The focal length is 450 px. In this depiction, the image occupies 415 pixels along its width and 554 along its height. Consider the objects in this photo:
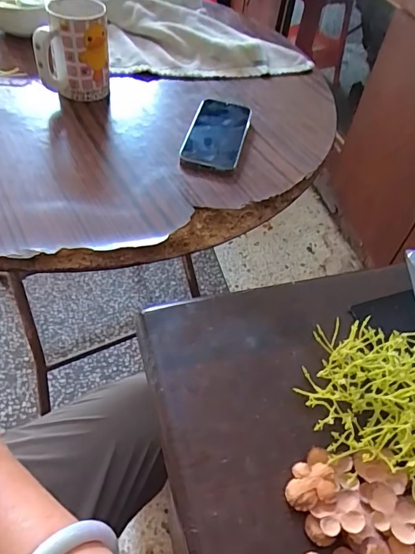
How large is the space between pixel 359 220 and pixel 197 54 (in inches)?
39.62

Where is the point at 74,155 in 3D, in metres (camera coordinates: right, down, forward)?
(-0.179, -0.164, 0.603)

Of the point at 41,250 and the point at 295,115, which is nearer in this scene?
the point at 41,250

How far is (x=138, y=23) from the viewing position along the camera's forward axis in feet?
2.793

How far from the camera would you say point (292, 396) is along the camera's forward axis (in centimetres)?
35.7

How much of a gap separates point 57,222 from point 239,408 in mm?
314

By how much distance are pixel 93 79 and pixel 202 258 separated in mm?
922

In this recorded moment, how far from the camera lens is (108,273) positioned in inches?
57.79

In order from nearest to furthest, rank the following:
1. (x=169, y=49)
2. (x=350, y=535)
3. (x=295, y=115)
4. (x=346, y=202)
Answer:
(x=350, y=535) → (x=295, y=115) → (x=169, y=49) → (x=346, y=202)

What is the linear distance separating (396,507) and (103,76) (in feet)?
2.205

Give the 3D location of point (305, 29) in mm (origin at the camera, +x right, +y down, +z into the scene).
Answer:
(490, -1242, 2234)

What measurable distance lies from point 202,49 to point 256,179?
41.2 cm

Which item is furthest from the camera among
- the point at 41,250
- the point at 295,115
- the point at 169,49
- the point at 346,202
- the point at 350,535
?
the point at 346,202

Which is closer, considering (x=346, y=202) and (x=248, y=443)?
(x=248, y=443)

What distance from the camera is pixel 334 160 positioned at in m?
1.647

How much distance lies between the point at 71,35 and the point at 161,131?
0.586 feet

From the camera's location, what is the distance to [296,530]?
29.6cm

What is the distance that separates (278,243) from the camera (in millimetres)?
1685

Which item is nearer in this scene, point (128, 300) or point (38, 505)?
point (38, 505)

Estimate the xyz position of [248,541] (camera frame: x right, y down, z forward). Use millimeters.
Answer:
(26, 170, 287)

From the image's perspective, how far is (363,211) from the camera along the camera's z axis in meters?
1.618

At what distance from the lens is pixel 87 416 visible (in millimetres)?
550

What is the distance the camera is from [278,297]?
0.423m
